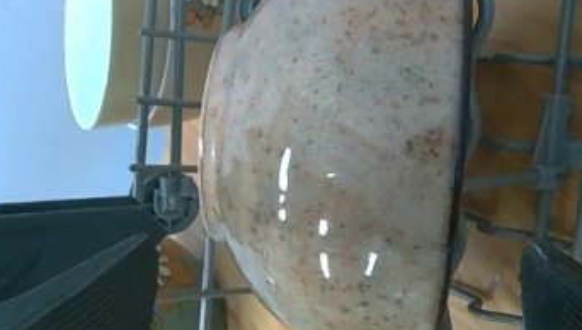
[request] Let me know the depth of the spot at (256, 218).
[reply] 179 millimeters
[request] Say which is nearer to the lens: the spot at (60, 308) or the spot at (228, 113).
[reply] The spot at (60, 308)
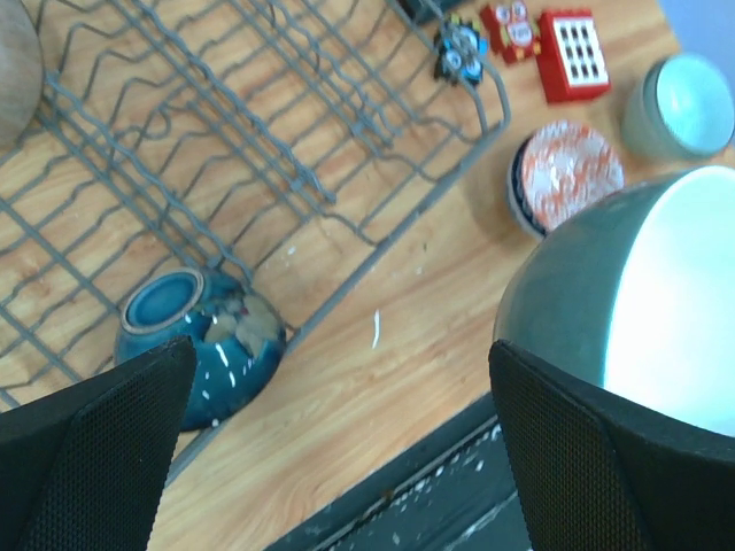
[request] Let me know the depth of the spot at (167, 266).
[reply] 410 millimeters
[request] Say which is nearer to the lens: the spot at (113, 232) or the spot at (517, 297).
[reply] The spot at (517, 297)
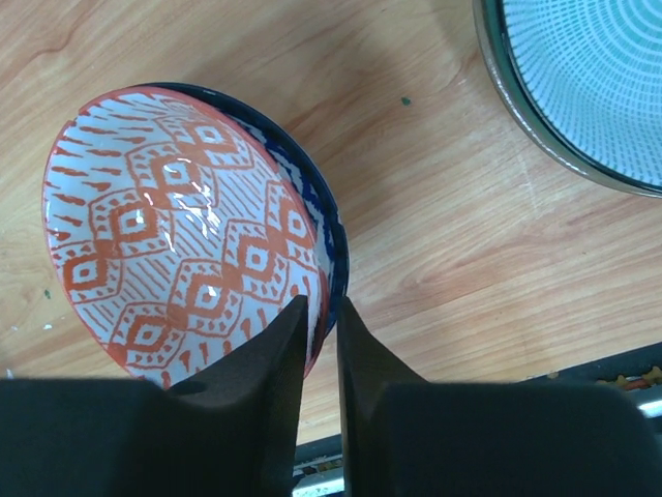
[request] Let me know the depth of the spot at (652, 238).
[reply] 183 millimeters
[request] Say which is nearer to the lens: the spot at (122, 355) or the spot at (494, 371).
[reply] The spot at (122, 355)
